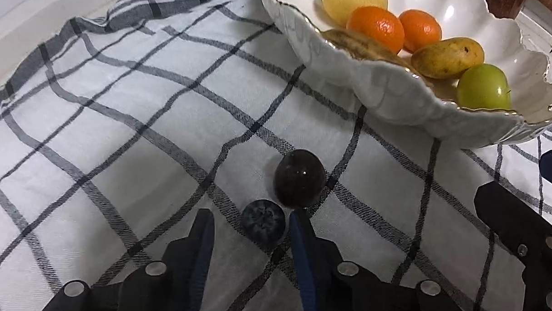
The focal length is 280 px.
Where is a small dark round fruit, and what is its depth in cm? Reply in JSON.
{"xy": [301, 173], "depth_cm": 13.5}
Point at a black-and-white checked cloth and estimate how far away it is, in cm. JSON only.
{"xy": [162, 110], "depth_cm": 18.7}
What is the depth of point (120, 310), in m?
0.06
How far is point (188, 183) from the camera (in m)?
0.15
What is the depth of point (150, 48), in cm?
23.3
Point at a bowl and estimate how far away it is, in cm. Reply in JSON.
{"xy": [394, 93], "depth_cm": 12.1}
